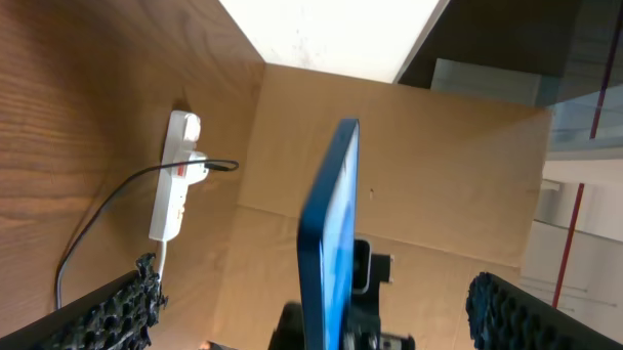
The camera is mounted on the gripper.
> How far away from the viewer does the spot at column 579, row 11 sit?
0.681 m
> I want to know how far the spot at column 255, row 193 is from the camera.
0.939 m
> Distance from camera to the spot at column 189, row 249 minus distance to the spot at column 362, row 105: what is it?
-0.205 m
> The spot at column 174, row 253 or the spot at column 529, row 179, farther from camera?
the spot at column 529, row 179
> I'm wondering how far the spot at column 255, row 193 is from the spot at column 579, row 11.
0.859 m
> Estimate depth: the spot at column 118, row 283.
0.083 m
